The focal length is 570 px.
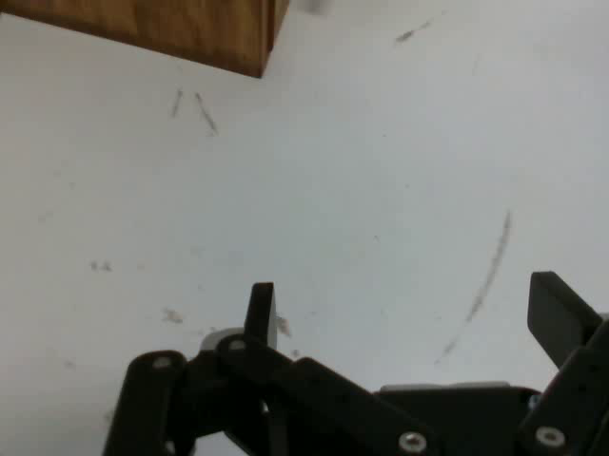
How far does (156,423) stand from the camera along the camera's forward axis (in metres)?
0.107

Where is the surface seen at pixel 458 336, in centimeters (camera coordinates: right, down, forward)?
(11.0, 7.9, 41.8)

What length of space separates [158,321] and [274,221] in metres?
0.112

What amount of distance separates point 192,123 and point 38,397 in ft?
0.758

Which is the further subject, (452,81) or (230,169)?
(452,81)

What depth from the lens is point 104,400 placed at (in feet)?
1.232

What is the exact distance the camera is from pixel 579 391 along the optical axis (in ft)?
0.350

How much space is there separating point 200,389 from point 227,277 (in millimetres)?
292

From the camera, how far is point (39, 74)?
473 mm

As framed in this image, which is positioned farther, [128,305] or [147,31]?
[147,31]

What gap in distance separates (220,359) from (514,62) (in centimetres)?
48.9

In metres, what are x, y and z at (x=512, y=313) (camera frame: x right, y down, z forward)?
(0.154, 0.064, 0.430)

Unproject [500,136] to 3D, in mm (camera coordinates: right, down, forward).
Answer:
(168, -78, 496)

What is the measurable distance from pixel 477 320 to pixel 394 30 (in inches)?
10.92

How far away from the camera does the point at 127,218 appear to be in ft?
1.407

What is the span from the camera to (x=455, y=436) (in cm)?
10.3

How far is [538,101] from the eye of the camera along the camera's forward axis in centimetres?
51.6

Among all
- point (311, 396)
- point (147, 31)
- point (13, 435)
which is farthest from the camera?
point (147, 31)

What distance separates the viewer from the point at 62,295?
1.314ft

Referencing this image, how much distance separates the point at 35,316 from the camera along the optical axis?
393 millimetres

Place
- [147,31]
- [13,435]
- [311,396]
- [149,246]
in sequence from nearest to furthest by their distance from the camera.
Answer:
[311,396]
[13,435]
[149,246]
[147,31]

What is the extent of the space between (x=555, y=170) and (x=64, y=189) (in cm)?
39.4

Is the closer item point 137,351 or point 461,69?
point 137,351
